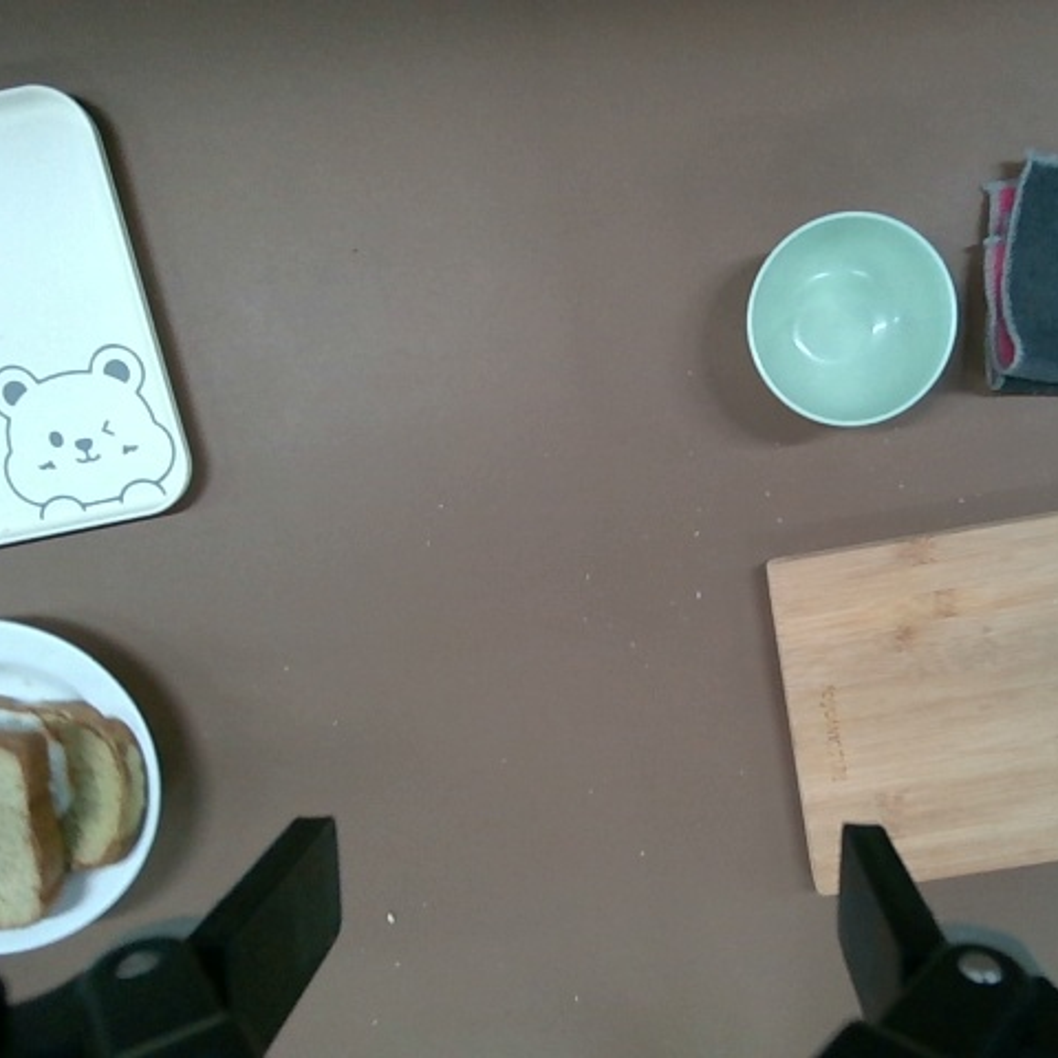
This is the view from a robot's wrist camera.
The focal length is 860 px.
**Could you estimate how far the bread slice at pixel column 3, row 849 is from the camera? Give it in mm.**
It's roughly 531 mm from the lens.

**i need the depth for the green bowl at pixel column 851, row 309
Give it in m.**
Around 0.520 m.

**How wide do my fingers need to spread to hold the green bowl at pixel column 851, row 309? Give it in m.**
About 0.118 m.

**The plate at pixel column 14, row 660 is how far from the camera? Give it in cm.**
The plate at pixel column 14, row 660 sits about 56.0 cm away.

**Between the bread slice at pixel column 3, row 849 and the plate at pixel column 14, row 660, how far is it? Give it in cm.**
That's roughly 11.9 cm.

